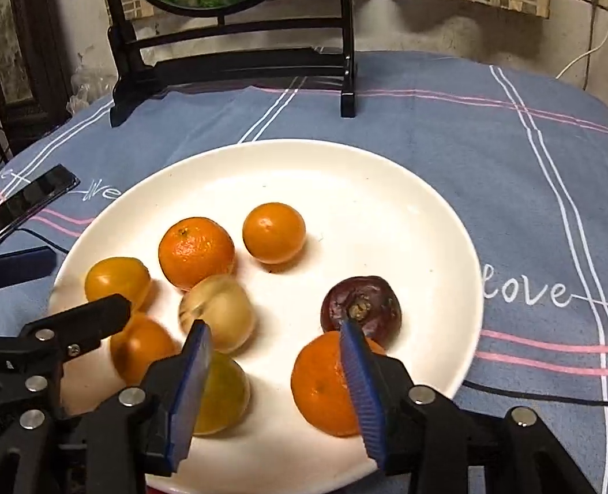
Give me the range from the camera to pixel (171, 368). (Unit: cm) 8.6 centimetres
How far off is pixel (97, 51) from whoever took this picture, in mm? 1160 millimetres
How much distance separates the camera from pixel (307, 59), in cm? 42.1 centimetres
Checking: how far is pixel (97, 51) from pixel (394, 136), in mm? 1459 millimetres
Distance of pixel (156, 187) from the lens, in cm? 26.1 centimetres
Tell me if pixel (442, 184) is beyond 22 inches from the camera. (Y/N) N
